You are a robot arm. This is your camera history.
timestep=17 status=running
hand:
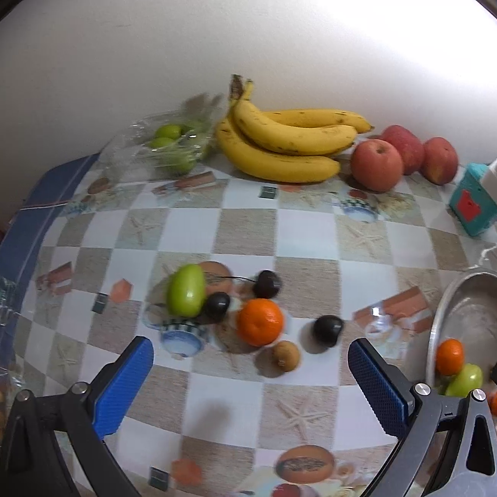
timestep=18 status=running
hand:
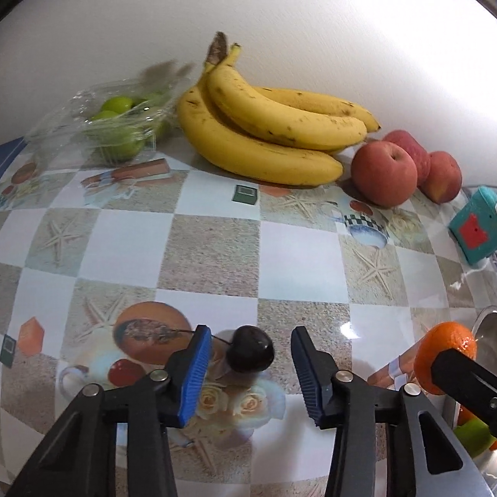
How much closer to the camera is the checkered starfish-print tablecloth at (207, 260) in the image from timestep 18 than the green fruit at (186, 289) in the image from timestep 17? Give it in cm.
4.0 centimetres
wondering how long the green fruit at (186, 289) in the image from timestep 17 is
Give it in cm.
4.9 centimetres
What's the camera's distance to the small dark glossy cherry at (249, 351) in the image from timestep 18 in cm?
12.0 centimetres
